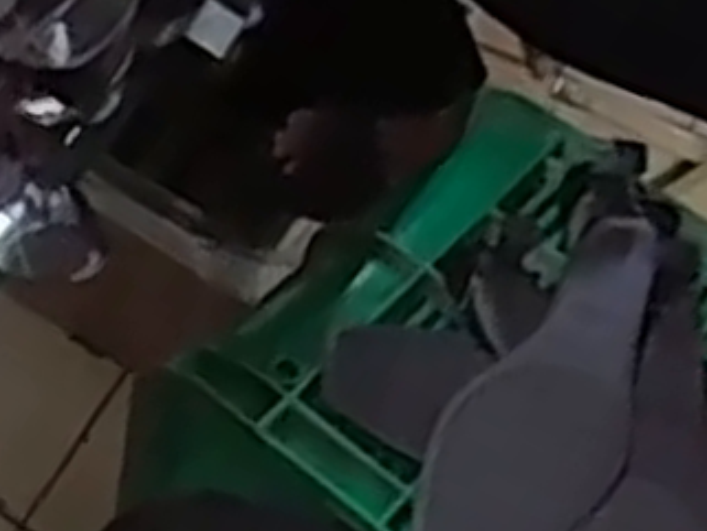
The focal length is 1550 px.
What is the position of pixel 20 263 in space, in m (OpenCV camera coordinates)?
(-0.109, 0.000, 0.502)

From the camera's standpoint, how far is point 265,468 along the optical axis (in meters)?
0.781

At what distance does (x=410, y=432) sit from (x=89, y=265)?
32.1 cm

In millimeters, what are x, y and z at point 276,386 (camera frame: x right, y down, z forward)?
(-40, 63, 810)

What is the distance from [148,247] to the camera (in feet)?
4.233

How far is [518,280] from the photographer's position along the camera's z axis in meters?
0.858

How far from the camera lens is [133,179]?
126.7cm

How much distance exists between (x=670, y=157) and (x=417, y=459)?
2.164 ft

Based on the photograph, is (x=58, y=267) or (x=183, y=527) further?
(x=183, y=527)

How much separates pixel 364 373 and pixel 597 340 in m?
0.124

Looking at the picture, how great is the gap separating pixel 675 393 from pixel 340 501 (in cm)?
18.9

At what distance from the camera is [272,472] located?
783 millimetres

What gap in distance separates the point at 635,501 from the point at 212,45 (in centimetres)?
34.6

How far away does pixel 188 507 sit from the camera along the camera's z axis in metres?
0.700

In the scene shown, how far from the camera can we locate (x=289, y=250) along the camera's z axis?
1.312 m

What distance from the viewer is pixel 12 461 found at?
1.401 metres

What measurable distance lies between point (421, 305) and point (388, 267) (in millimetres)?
32

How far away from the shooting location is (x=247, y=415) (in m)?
0.796

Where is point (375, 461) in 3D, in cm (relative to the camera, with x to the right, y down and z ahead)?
(1.0, 9.8, 79.4)
